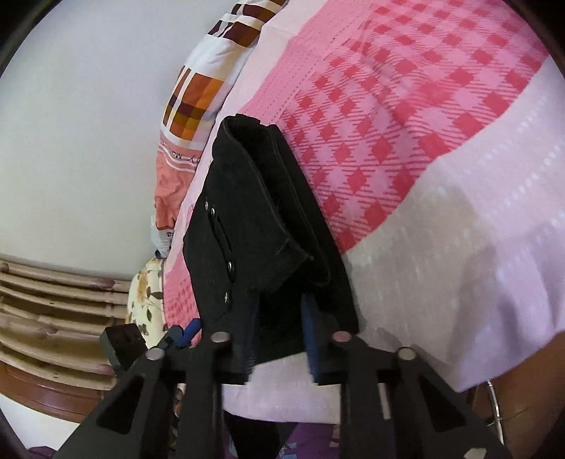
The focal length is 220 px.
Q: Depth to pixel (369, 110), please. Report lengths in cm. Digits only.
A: 11.1
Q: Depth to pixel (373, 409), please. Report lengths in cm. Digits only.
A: 4.5
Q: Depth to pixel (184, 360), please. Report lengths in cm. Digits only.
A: 7.1
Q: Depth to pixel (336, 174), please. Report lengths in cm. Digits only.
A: 13.4
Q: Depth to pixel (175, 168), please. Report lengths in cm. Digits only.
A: 52.3
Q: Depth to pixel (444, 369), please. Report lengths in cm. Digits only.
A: 6.4
